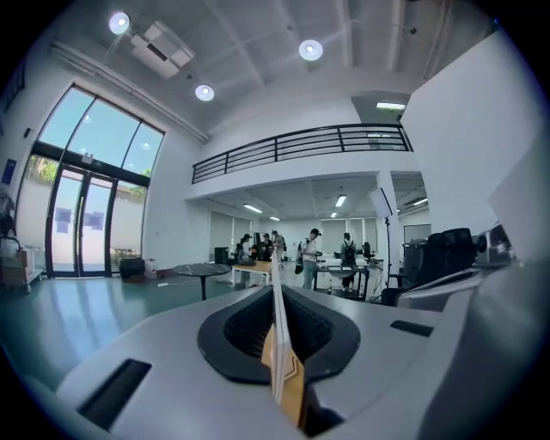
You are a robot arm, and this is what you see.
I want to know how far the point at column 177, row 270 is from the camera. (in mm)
About 1382 mm from the camera.

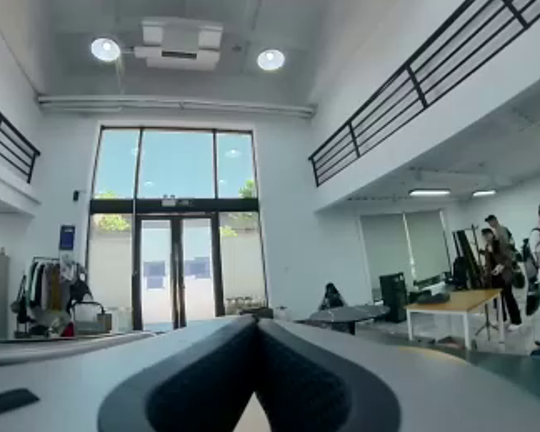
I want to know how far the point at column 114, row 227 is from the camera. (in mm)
About 4359 mm from the camera.

